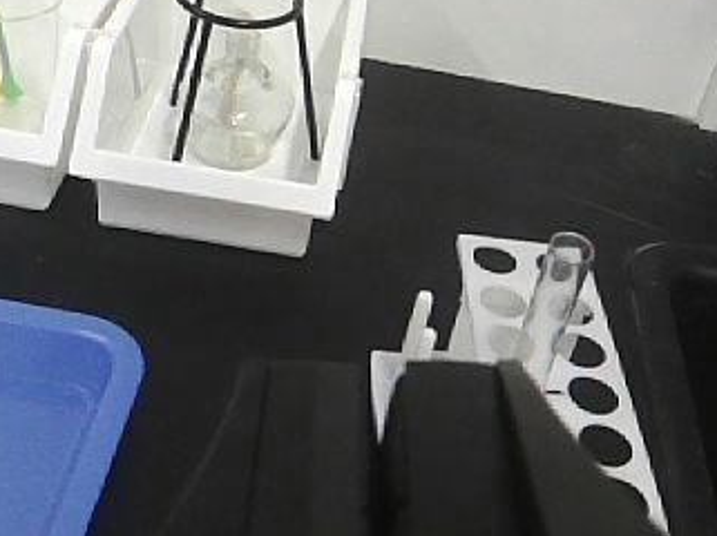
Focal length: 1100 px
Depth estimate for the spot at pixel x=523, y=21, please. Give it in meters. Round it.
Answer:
0.87 m
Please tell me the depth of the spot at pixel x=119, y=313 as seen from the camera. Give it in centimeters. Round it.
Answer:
63 cm
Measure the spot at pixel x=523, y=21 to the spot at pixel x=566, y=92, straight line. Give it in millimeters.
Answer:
76 mm
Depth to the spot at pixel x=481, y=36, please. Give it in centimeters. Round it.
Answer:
88 cm
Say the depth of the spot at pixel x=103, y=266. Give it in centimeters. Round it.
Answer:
66 cm
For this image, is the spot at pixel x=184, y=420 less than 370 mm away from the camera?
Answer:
No
